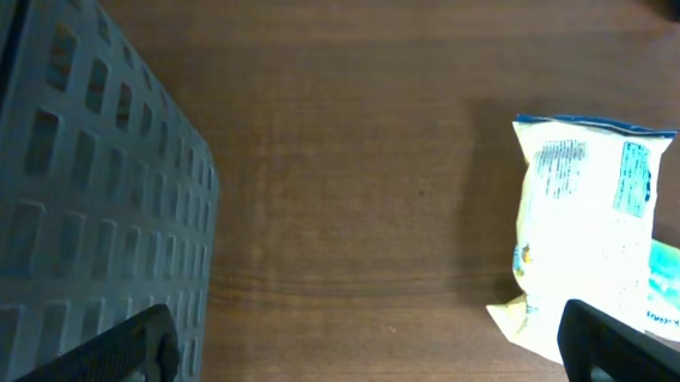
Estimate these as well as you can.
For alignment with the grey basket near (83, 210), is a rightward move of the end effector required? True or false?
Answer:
false
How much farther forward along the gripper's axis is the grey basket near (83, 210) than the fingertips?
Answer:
around 7.7 cm
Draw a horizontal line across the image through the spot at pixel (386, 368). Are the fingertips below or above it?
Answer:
above
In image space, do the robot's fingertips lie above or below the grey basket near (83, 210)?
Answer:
below
